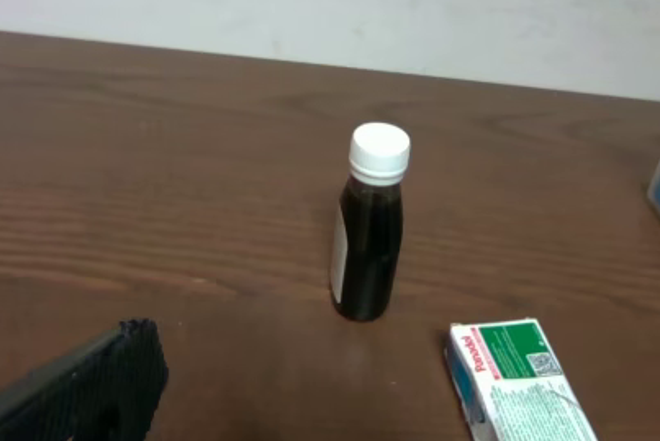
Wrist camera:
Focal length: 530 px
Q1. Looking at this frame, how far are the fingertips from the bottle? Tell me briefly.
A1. 7.2 inches away.

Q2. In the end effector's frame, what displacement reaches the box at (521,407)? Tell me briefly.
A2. Roughly 2.2 inches to the right, 5.4 inches down and 3.8 inches forward.

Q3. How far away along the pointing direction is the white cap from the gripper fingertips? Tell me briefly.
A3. Around 6.4 inches to go.

